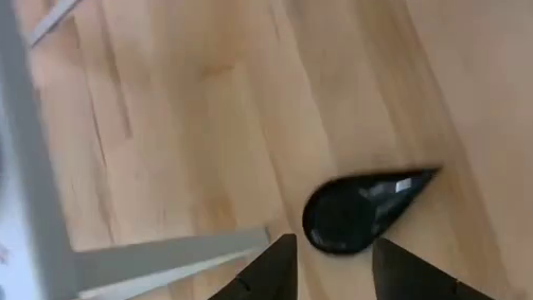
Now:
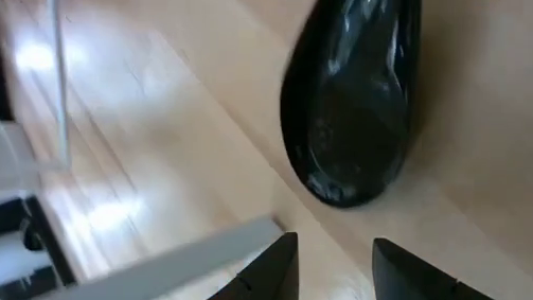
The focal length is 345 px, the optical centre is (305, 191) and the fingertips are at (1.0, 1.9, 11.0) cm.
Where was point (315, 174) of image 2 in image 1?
[316, 231]
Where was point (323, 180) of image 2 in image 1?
[320, 235]
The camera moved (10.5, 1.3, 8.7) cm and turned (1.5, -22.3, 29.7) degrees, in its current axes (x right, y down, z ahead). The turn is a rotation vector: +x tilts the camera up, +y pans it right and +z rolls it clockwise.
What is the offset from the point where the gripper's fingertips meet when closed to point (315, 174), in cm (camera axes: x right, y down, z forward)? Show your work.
Match in image 1: (316, 231)
Lens distortion: small
Corrected for the turn = (316, 231) rotated by (-1.5, 22.3, -29.7) degrees = (477, 196)
Disparity in x = 477 - 315 = 162 px
Pixels from centre = 477 - 305 = 172 px
Depth = (focal length * move right - pixels from centre * move ahead) / disparity = (345 * 10.5 - 172 * 8.7) / 162 = (3622.5 - 1496.4) / 162 = 2126.1 / 162 = 13.1 cm
Right of the camera = (x - centre x) * depth / focal length = (315 - 305) * 13.1 / 345 = 0.4 cm
Down from the camera = (y - centre y) * depth / focal length = (174 - 191) * 13.1 / 345 = -0.6 cm
From the fingertips = (right, down, depth) - fingertips = (0.4, -0.6, 13.1) - (1.0, 1.9, 11.0) = (-0.6, -2.5, 2.1) cm
Would the fingertips close on that exact spot? no
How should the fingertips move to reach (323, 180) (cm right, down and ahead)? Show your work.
Match in image 1: (320, 235)
Lens distortion: small
Corrected for the turn = (320, 235) rotated by (-1.5, 22.3, -29.7) degrees = (484, 197)
Disparity in x = 484 - 323 = 161 px
Pixels from centre = 484 - 305 = 179 px
Depth = (focal length * move right - pixels from centre * move ahead) / disparity = (345 * 10.5 - 179 * 8.7) / 161 = (3622.5 - 1557.3) / 161 = 2065.2 / 161 = 12.8 cm
Right of the camera = (x - centre x) * depth / focal length = (323 - 305) * 12.8 / 345 = 0.7 cm
Down from the camera = (y - centre y) * depth / focal length = (180 - 191) * 12.8 / 345 = -0.4 cm
From the fingertips = (right, down, depth) - fingertips = (0.7, -0.4, 12.8) - (1.0, 1.9, 11.0) = (-0.3, -2.3, 1.8) cm
Would the fingertips close on that exact spot? no
